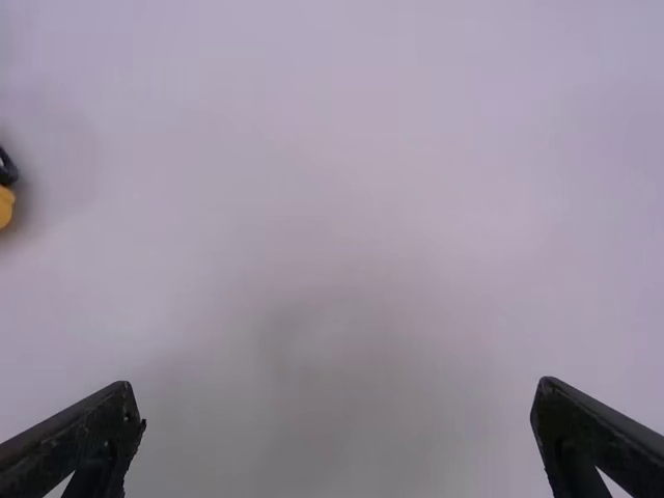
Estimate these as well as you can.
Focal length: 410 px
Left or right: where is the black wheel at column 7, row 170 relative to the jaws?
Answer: left
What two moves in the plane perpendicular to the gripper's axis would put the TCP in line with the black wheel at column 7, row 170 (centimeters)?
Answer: left: 10 centimeters, up: 4 centimeters
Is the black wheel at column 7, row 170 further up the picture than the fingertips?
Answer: yes
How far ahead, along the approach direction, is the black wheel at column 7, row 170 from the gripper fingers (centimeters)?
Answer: 5 centimeters
